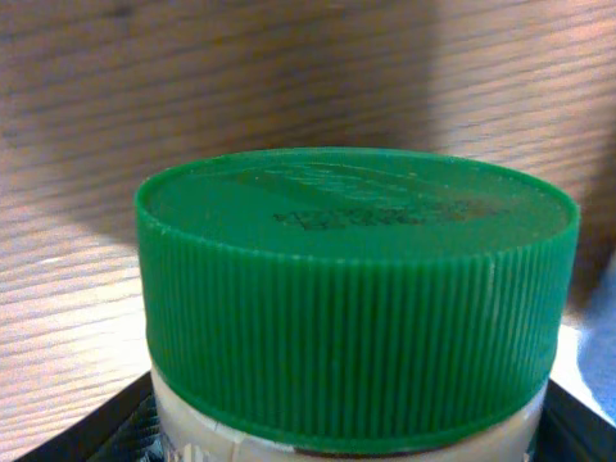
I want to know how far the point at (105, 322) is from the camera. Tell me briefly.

Somewhere near 121 millimetres.

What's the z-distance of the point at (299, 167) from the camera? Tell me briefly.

Looks like 89 millimetres.

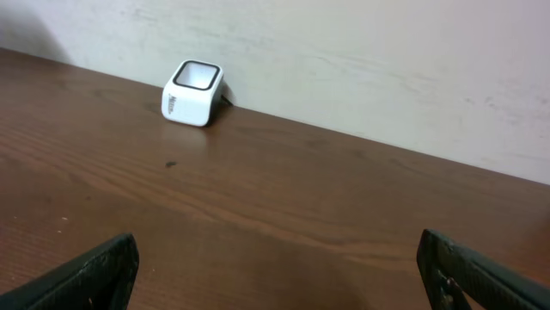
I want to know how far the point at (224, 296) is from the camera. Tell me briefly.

Somewhere near 251 millimetres.

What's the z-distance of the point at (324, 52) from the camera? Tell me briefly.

Looks like 537 millimetres.

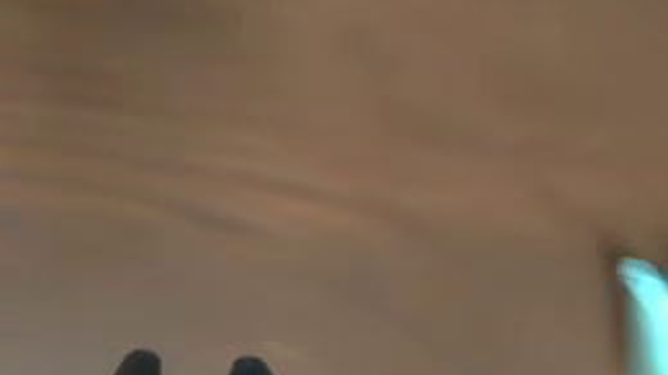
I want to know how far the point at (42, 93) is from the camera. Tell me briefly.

Somewhere near 336 millimetres.

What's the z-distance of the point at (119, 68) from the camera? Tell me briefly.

Looks like 350 millimetres.

